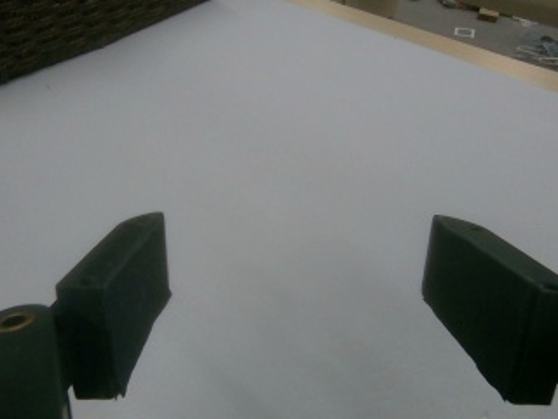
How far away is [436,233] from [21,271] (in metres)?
0.220

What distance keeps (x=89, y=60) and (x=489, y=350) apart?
16.27 inches

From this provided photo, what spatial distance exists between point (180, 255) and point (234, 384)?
0.267 feet

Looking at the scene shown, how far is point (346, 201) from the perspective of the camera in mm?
260

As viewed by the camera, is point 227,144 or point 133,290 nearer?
point 133,290

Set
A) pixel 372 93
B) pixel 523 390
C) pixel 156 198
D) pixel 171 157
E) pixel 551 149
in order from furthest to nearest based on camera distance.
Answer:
1. pixel 372 93
2. pixel 551 149
3. pixel 171 157
4. pixel 156 198
5. pixel 523 390

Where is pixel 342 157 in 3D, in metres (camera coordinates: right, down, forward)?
(0.048, -0.039, 0.290)

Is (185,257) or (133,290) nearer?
(133,290)

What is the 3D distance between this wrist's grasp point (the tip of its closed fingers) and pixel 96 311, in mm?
60

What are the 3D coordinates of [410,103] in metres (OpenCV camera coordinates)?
(0.117, -0.094, 0.344)

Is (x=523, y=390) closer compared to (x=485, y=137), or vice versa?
(x=523, y=390)

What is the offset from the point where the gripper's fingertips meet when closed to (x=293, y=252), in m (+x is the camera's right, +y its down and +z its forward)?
(0.005, 0.019, 0.117)

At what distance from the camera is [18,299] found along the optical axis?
0.198 meters

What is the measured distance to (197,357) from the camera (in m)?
0.184

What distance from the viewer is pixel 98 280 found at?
0.222 feet

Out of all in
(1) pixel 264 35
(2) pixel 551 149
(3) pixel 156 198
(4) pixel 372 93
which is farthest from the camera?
(1) pixel 264 35

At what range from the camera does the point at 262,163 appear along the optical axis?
28.2 centimetres

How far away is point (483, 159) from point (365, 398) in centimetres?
20.9

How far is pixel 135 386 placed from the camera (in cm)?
17.3

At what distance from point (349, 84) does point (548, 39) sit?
2.133 meters

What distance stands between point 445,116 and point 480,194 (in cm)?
9.4

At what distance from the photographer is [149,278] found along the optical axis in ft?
0.282

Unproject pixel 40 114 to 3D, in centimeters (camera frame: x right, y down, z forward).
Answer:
(-20.0, -8.0, 30.7)

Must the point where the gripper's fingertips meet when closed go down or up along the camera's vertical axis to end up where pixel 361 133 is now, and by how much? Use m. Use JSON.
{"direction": "up", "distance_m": 0.068}

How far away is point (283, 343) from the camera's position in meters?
0.192

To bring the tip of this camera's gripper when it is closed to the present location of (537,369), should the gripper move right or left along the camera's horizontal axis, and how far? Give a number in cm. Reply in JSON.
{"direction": "right", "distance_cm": 4.5}

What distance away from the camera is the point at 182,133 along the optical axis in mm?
301
